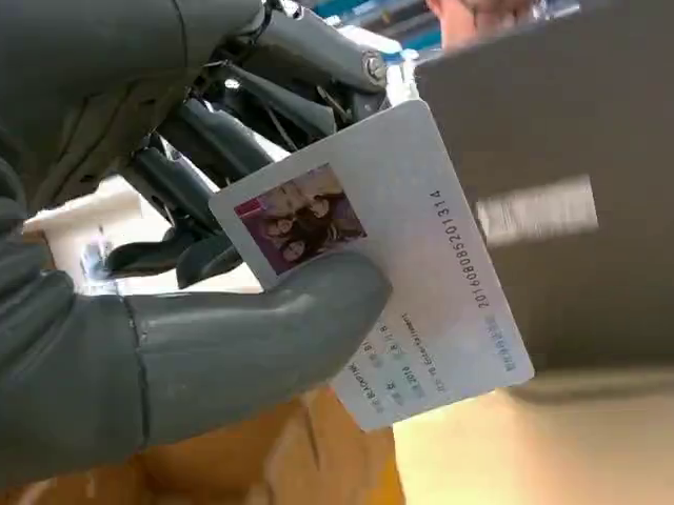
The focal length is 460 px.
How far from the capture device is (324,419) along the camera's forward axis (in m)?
0.16

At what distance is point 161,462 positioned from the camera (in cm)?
20.8

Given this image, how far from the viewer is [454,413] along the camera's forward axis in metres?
0.34

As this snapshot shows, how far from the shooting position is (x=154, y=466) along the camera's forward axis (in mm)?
211

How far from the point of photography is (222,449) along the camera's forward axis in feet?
0.62
